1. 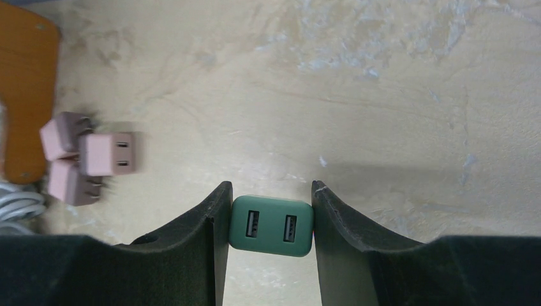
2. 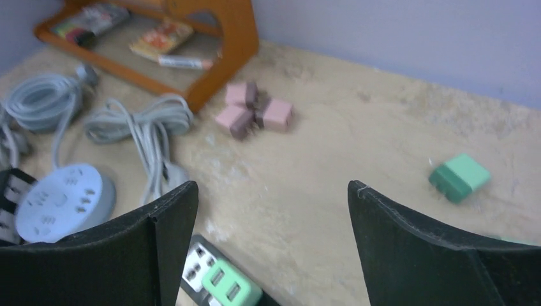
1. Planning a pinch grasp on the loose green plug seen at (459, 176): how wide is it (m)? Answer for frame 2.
0.049 m
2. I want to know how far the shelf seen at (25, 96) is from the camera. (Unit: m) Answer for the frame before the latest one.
0.302 m
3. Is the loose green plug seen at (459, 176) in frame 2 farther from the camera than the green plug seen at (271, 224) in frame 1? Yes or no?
Yes
